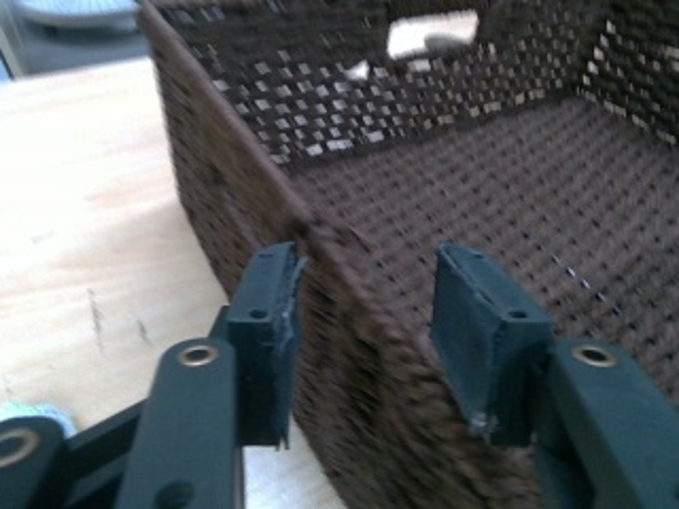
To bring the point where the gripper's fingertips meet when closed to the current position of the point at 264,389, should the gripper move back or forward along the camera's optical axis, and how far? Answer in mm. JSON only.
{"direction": "back", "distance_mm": 37}

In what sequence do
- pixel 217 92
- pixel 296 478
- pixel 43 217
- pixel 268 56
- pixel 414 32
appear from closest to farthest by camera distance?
pixel 217 92
pixel 296 478
pixel 268 56
pixel 43 217
pixel 414 32

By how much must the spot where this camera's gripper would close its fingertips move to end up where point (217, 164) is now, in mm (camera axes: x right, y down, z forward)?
(-52, -41, 63)

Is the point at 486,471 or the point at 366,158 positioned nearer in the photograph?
the point at 486,471

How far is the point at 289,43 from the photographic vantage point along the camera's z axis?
25.5 centimetres

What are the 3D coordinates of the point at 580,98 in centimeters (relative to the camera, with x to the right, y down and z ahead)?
(21.2, -13.8, 41.4)

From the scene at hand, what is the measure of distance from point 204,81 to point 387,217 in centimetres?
15.5

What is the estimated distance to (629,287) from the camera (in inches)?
10.71

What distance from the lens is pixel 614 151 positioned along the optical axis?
0.363 metres

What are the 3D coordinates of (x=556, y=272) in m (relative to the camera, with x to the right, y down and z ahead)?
(0.127, 0.011, 0.275)

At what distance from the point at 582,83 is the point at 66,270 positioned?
17.15 inches

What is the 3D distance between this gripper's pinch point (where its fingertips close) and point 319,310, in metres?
0.015

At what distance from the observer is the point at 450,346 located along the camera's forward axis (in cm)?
9.3

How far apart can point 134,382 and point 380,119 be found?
0.743 ft

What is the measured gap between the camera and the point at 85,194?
0.974 ft

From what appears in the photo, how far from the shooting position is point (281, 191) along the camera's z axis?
0.368 ft

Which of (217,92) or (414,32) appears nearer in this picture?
(217,92)

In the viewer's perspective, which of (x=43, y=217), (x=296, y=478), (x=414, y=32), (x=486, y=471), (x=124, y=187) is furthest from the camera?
(x=414, y=32)

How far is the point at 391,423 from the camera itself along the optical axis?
0.121m

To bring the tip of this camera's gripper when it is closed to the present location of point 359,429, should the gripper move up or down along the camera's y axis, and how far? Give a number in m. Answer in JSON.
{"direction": "down", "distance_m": 0.048}

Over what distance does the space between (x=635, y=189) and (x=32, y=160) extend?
42.9cm

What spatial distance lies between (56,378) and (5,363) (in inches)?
1.09

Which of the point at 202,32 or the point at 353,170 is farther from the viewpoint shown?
the point at 353,170

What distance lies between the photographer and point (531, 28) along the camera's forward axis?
35.1cm

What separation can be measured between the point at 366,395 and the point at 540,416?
63 millimetres

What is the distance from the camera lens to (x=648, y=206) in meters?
0.323

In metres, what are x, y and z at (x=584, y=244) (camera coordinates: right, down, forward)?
(0.152, -0.006, 0.292)
